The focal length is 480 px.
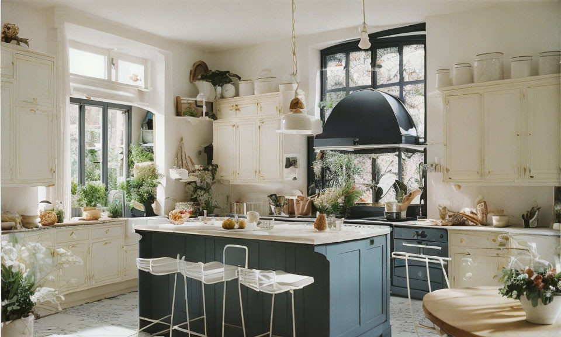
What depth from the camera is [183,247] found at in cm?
479

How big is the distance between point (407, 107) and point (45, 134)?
4491mm

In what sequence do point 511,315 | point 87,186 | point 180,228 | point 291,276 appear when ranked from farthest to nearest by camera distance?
point 87,186 → point 180,228 → point 291,276 → point 511,315

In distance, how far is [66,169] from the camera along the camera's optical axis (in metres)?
5.81

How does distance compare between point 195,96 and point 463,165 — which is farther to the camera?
point 195,96

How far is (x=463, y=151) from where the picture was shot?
5605 mm

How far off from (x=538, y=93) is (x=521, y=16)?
1.04 meters

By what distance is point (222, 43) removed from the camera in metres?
7.43

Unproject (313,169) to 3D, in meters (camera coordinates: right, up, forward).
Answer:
(0.49, -0.01, 7.23)

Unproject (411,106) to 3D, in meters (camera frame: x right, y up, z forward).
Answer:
(1.76, 0.83, 6.53)

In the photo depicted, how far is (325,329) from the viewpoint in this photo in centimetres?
373

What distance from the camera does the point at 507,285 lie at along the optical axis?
7.75 feet

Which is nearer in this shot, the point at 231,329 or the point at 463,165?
the point at 231,329

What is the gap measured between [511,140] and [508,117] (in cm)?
26

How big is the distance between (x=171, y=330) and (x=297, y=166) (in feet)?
10.9

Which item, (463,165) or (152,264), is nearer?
(152,264)

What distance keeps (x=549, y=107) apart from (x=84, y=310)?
18.1 feet

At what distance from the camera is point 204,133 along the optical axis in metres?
7.79

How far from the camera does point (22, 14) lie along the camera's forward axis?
550 centimetres

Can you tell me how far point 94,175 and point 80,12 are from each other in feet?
7.43

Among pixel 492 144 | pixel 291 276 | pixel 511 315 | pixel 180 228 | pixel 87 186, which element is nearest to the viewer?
pixel 511 315

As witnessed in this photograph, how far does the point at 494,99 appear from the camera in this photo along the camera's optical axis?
5410mm

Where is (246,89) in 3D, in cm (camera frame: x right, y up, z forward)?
(-51, 119, 735)
